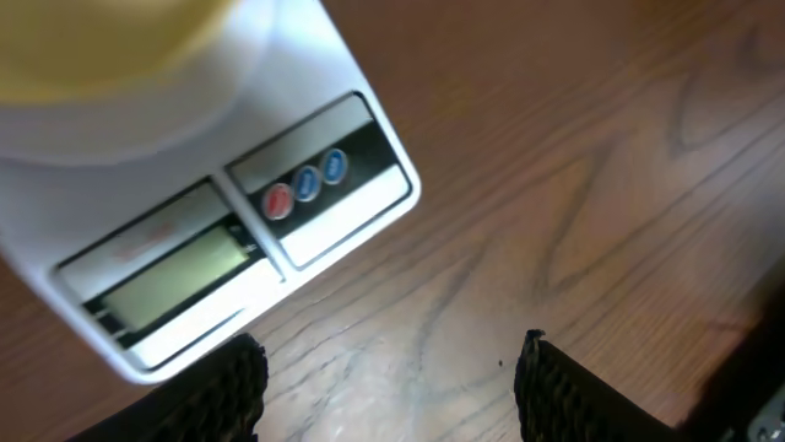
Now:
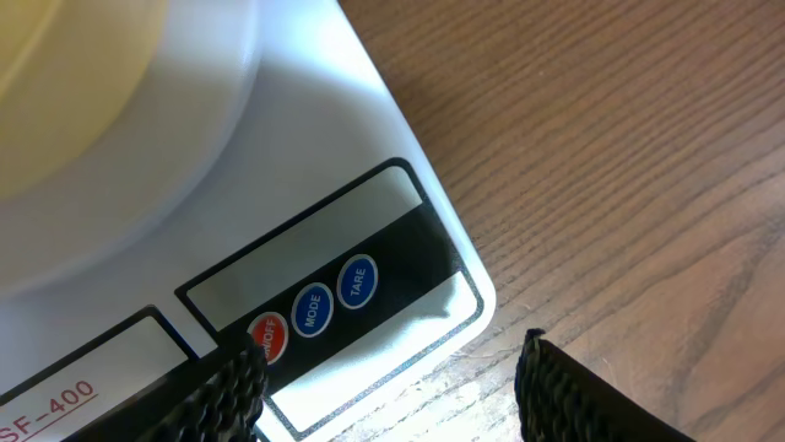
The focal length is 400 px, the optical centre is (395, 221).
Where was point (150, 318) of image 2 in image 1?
[207, 183]
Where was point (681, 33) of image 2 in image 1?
[535, 26]
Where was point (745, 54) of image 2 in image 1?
[577, 42]
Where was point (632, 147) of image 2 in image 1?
[508, 98]
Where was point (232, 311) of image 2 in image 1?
[258, 181]
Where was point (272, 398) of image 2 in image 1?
[281, 242]
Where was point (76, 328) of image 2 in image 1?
[163, 186]
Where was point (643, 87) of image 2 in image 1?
[513, 60]
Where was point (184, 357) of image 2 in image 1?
[227, 210]
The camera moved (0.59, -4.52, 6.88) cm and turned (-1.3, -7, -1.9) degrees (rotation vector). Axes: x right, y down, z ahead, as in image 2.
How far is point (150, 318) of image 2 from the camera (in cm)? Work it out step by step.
In image 1: (207, 183)
Lens distortion: small
Without the rotation = (207, 183) rotated by (1.3, 7, 1.9) degrees = (265, 171)
Disparity in y = 171 - 318 = -147 px
Pixels from centre = 171 - 221 = -50 px
Depth = (focal length × move down - pixels from centre × move ahead) / disparity = (400 × (-4.52) - (-50) × 6.88) / (-147) = (-1808 - (-344)) / (-147) = -1464 / (-147) = 10.0 cm
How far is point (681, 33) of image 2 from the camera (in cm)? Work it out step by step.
In image 1: (535, 26)
Lens distortion: small
Without the rotation = (535, 26) rotated by (1.3, 7, 1.9) degrees = (602, 10)
Disparity in x = 602 - 681 = -79 px
Pixels from centre = 602 - 395 = 207 px
Depth = (focal length × move right - pixels from centre × move ahead) / disparity = (400 × 0.59 - 207 × 6.88) / (-79) = (236 - 1424.16) / (-79) = -1188.16 / (-79) = 15.0 cm
